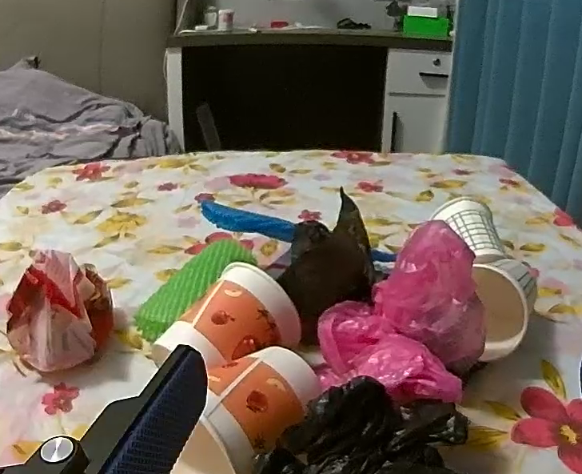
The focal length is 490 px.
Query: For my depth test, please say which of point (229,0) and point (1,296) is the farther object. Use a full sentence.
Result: Of the two, point (229,0) and point (1,296), the farther is point (229,0).
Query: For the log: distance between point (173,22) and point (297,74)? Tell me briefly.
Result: The distance from point (173,22) to point (297,74) is 548 millimeters.
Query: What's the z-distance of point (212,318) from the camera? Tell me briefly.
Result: The depth of point (212,318) is 293 millimeters.
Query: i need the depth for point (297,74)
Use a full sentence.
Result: The distance between the camera and point (297,74) comes out to 1707 millimeters.
